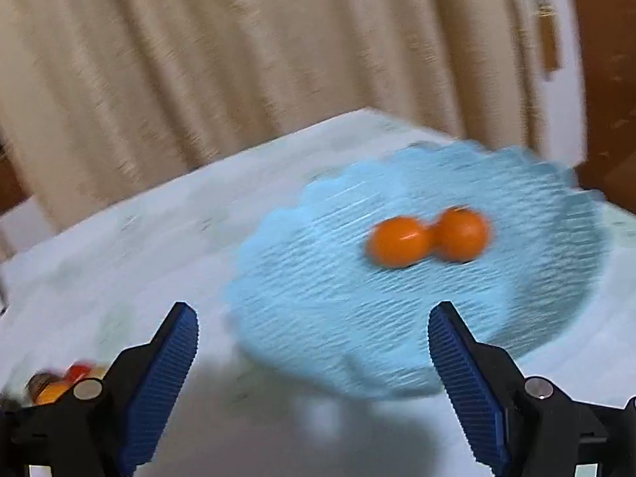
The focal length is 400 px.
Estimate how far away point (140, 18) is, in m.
0.560
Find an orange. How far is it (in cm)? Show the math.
Location: (398, 242)
Edges: (367, 242), (432, 242)
Size in pixels = 432 - 367 = 65 px
True size ≈ 4.3 cm
Distance from the camera = focal length * true size / size in pixels = 400 * 4.3 / 65 = 26.5 cm
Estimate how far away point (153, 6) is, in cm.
56.3
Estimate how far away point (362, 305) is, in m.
0.250
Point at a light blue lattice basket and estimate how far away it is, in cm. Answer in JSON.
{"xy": [340, 322], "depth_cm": 24.1}
